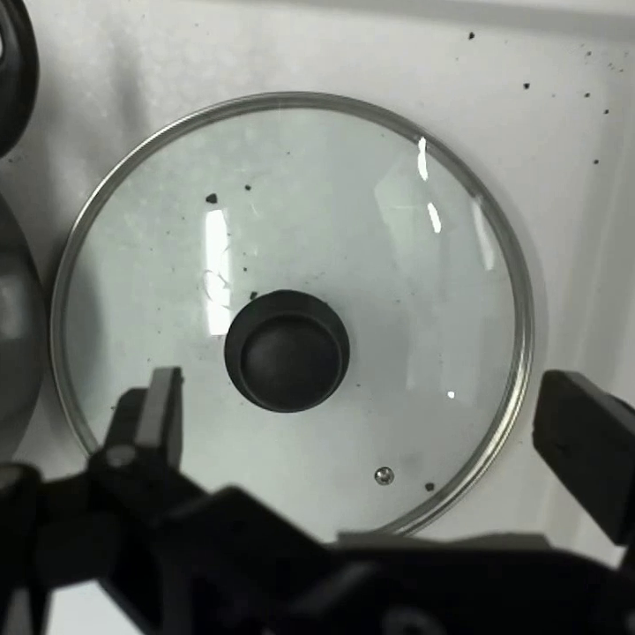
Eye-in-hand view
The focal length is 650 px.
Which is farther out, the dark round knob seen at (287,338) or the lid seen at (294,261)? The lid
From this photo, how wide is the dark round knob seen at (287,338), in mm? 56mm
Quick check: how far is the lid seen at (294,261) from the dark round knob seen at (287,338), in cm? 7cm
